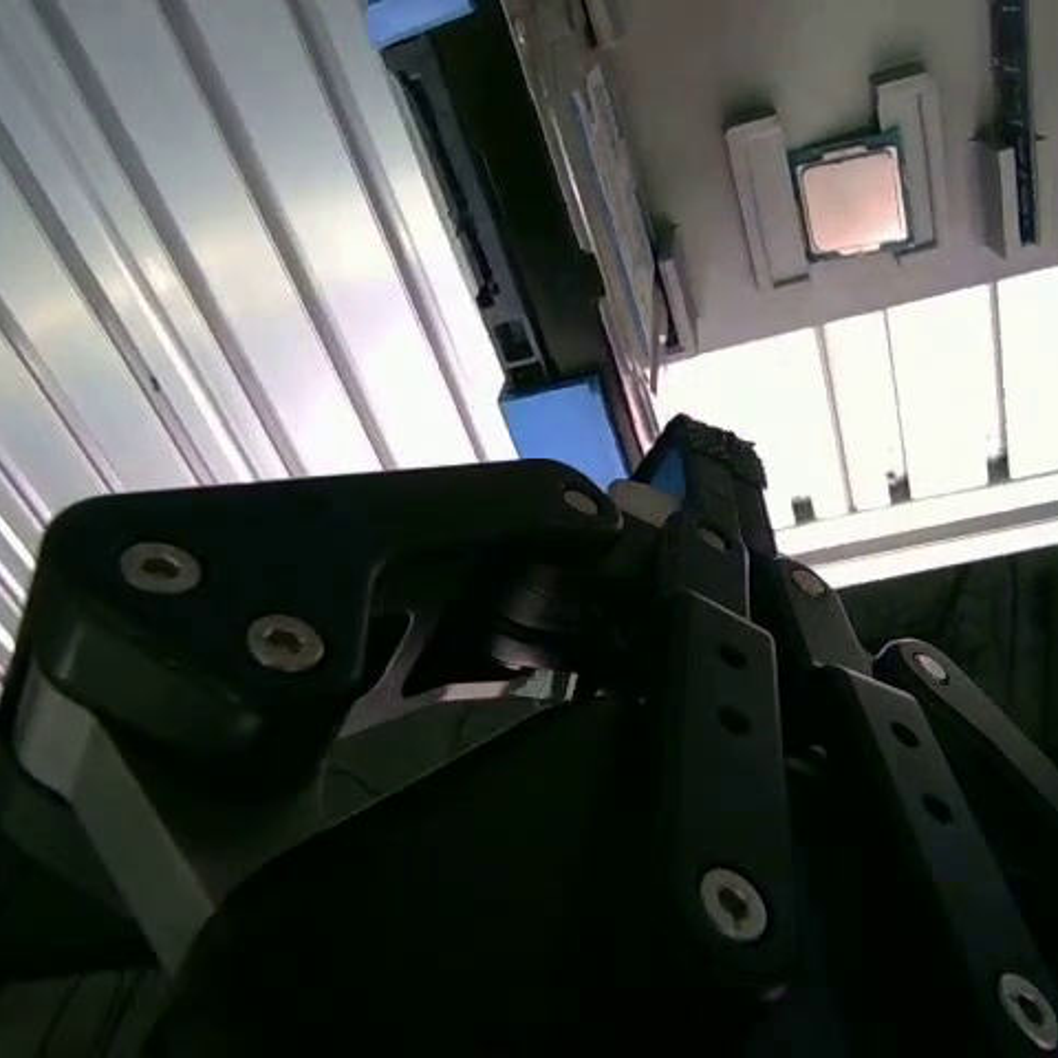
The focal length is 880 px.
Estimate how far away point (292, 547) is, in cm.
8.2
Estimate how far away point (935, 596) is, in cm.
137.8
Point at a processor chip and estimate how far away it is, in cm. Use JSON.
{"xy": [849, 186], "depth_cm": 28.1}
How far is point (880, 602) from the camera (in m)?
1.386
